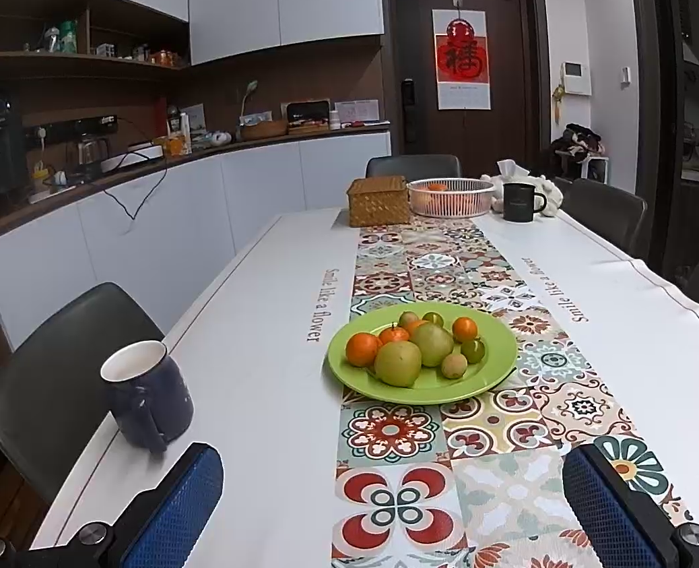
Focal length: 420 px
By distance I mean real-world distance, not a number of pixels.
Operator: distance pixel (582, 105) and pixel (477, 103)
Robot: ~0.67 m
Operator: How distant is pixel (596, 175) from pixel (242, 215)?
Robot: ~2.01 m
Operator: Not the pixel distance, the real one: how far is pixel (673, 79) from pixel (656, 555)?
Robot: ~2.31 m
